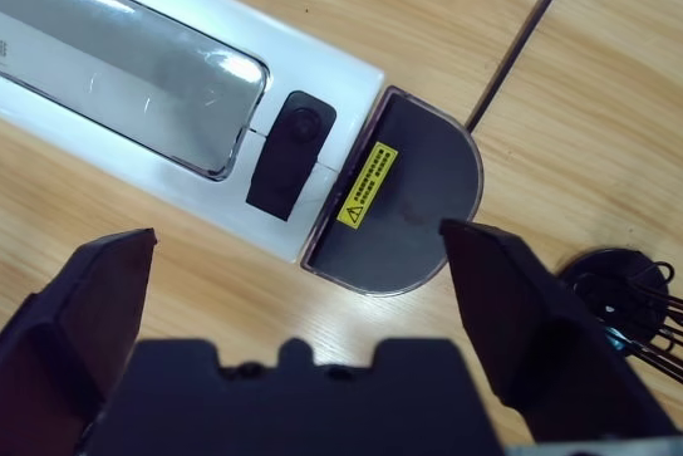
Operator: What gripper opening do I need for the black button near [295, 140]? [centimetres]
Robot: 2.0 cm
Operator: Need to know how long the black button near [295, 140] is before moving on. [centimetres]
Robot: 4.7 cm
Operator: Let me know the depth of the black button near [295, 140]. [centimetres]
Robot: 14.3 cm
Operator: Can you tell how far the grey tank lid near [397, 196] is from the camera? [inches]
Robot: 7.7 in
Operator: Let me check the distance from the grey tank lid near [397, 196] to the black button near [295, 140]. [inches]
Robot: 3.0 in
